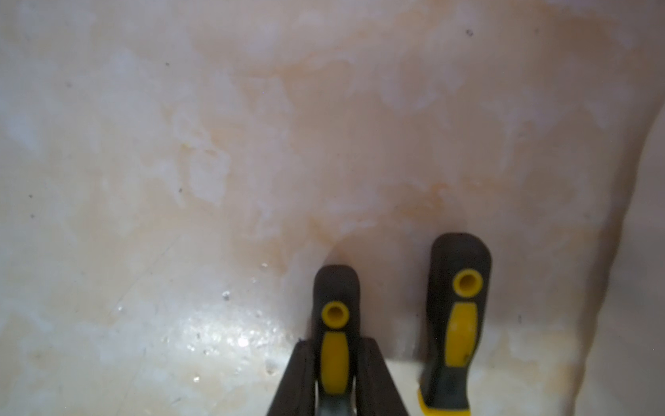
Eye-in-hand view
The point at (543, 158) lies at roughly 8.5 centimeters from the camera.
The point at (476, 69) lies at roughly 8.2 centimeters from the camera.
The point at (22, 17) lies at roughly 8.3 centimeters from the camera.
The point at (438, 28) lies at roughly 8.0 centimeters from the camera.
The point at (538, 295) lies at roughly 9.2 centimeters from the camera.
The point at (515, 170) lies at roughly 8.6 centimeters from the camera.
